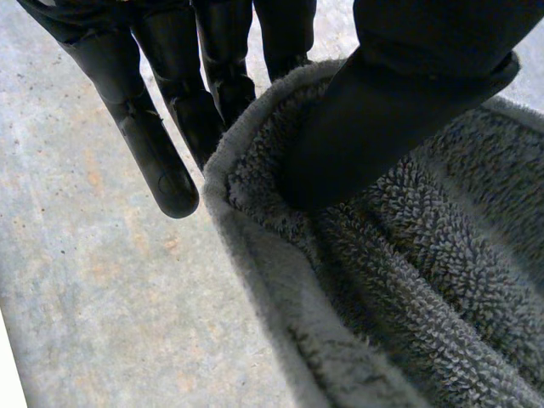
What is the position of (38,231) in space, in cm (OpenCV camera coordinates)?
(-45.4, 4.8, 64.2)

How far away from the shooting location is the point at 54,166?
2.190 ft

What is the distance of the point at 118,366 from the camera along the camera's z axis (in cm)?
62.2

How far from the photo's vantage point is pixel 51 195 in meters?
0.66

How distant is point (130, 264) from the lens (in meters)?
0.66

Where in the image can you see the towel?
[382,280]

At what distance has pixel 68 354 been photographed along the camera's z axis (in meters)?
0.61

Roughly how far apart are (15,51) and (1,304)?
1.696ft

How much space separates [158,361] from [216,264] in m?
0.21

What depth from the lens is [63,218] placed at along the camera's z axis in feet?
2.14

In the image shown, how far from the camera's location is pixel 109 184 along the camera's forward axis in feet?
2.22

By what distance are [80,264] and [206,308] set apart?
10.16 inches

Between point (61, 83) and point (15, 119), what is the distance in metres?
0.12

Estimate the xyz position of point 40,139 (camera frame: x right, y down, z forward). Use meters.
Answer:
(-0.473, -0.137, 0.672)

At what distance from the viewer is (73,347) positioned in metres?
0.62
